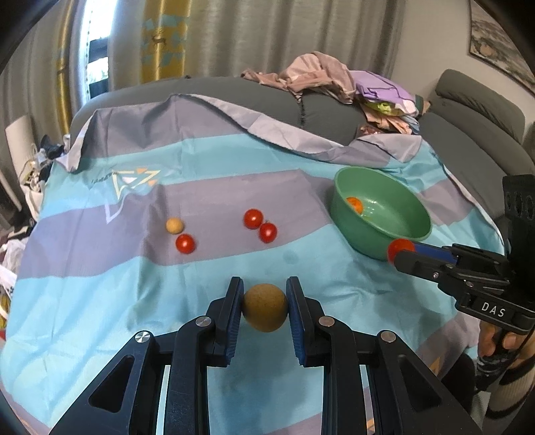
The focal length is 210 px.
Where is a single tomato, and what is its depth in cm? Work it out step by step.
Pixel: (185, 243)
Endpoints: (180, 234), (190, 253)
Span in the image = sqrt((190 - 180)^2 + (253 - 234)^2) = 21 px
Actual span: about 2.9 cm
Distance from the camera = focal length * actual span / span in the image = 210 * 2.9 / 21 = 29.0 cm
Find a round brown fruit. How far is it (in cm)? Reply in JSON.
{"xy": [264, 307], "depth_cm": 9.9}
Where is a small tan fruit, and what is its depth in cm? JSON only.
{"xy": [174, 225], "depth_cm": 28.7}
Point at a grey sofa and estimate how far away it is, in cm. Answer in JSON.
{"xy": [334, 117], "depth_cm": 61.0}
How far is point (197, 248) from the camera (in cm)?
28.6
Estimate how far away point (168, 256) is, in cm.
26.4
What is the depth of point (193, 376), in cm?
4.8
